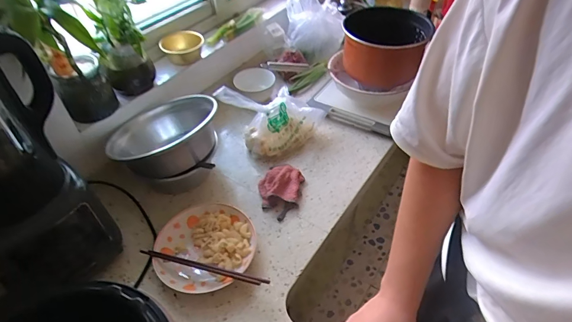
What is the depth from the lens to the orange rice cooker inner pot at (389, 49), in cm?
92.2
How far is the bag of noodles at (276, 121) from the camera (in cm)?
88.9
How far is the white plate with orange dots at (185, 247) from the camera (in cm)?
71.3
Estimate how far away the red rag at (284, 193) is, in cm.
80.7
